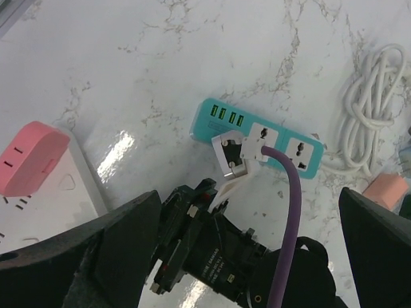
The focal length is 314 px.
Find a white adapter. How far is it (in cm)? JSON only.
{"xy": [235, 151], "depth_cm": 26.9}
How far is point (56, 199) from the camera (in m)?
0.295
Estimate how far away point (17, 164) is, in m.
0.241
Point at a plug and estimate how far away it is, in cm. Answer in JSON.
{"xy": [28, 159], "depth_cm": 24.7}
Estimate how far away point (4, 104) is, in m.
0.316
